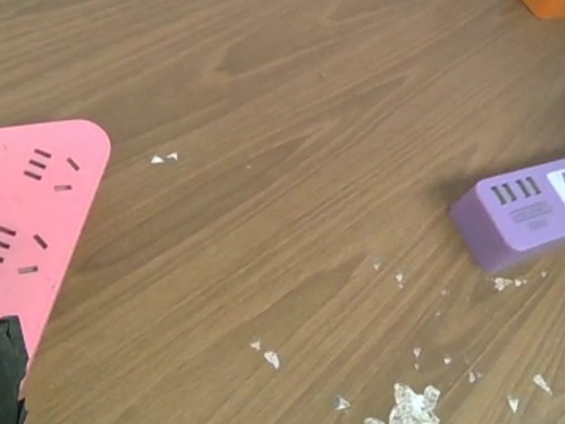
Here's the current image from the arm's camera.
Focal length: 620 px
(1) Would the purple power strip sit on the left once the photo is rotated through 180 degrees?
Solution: yes
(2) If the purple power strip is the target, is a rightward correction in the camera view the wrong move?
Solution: no
